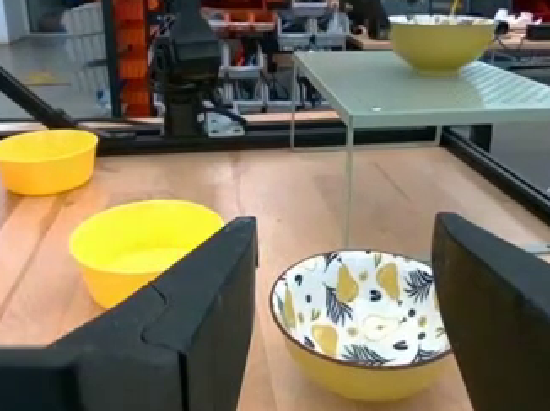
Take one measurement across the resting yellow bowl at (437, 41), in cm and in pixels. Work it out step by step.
True span: about 10.2 cm
Opposite edges: (392, 45), (488, 45)
Span in the image = 488 - 392 = 96 px
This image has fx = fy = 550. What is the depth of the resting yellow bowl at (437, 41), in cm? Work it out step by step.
Distance from the camera = focal length * true span / span in the image = 550 * 10.2 / 96 = 58.4 cm
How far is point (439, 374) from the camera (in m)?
0.317
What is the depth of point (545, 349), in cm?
6.6
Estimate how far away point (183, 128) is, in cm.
75.3
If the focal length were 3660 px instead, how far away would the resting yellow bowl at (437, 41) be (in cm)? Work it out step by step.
Distance from the camera = focal length * true span / span in the image = 3660 * 10.2 / 96 = 388.9 cm
